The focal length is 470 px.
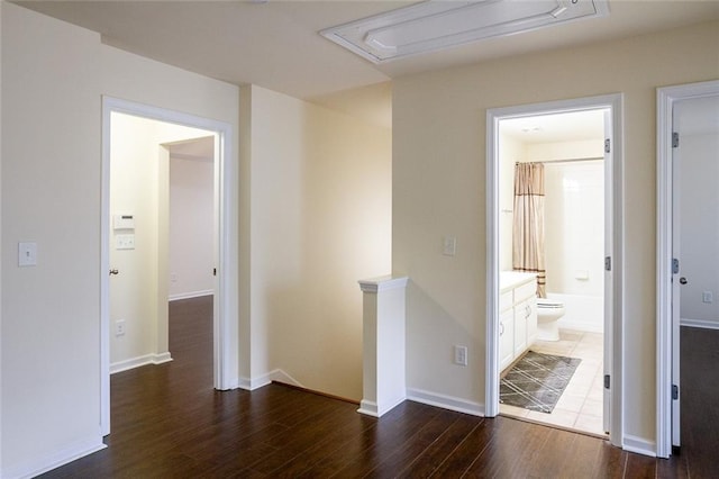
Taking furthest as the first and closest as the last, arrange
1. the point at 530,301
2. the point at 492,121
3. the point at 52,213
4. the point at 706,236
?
1. the point at 706,236
2. the point at 530,301
3. the point at 492,121
4. the point at 52,213

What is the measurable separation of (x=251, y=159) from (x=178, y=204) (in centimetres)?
527

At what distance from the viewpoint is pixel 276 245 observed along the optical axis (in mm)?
4109

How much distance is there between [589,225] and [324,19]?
4.93 meters

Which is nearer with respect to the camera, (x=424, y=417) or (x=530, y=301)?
(x=424, y=417)

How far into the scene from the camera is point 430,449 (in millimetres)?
2807

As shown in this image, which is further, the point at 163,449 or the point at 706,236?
the point at 706,236

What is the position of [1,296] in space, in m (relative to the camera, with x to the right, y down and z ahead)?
(-1.80, 0.29, 2.38)

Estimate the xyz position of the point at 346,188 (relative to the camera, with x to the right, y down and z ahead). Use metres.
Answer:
(-0.14, -0.55, 5.06)

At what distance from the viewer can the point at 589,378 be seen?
4.21 metres

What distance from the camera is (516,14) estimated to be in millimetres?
2486

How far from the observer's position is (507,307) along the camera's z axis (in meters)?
4.26

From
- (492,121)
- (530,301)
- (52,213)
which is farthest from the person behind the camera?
(530,301)

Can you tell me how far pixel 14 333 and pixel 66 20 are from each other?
1695mm

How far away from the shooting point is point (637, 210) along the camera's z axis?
9.16 ft

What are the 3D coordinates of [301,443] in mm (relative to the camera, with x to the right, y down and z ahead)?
(-353, 1246, 2883)

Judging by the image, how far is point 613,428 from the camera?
2.85 metres

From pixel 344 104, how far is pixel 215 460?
322 cm

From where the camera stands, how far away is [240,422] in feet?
10.5

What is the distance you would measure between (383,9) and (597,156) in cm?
456

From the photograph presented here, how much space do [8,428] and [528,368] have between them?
4.03 metres

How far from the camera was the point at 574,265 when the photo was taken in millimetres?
6312
